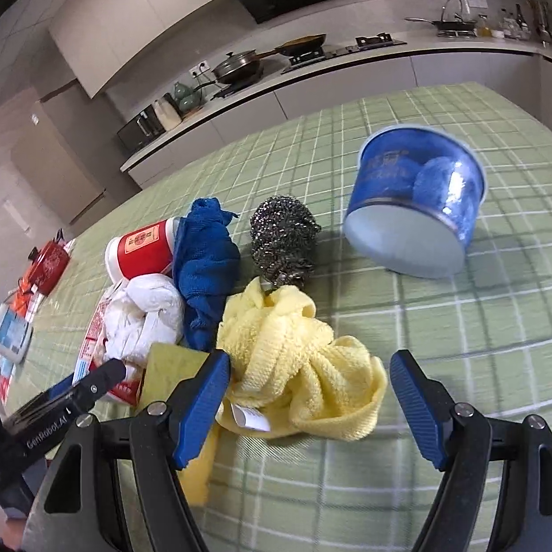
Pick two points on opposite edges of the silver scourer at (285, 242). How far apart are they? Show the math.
True size ≈ 4.4 cm
Edges: (250, 242), (317, 242)
Size in the image = 317 − 250 = 67 px
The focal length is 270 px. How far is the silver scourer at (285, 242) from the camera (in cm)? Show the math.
Depth = focal length × true size / size in the image = 270 × 4.4 / 67 = 17.7 cm
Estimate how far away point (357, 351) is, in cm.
11.9
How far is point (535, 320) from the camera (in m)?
0.109
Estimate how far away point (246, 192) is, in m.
0.305
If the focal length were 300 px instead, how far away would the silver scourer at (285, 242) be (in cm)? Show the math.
Depth = focal length × true size / size in the image = 300 × 4.4 / 67 = 19.7 cm
